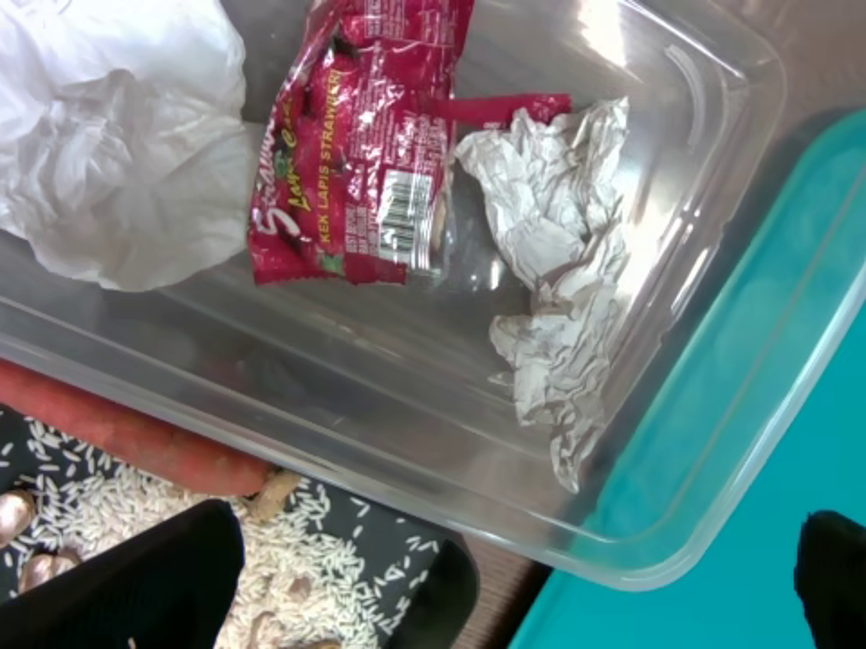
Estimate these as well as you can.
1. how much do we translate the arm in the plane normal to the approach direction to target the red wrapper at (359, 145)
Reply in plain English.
Adjust 2 inches left and 2 inches up.
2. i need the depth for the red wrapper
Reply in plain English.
The red wrapper sits about 8 inches away.
